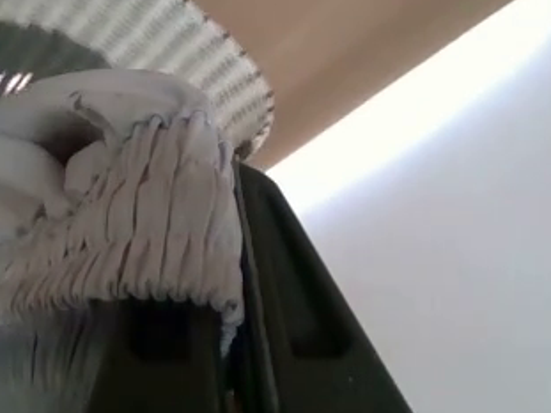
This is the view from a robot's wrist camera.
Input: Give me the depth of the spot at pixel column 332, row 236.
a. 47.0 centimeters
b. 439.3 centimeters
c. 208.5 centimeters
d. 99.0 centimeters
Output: d. 99.0 centimeters
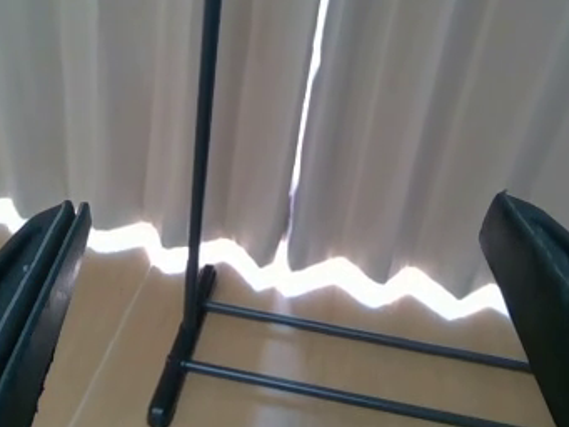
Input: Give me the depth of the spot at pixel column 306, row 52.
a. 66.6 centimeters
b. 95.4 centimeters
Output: b. 95.4 centimeters
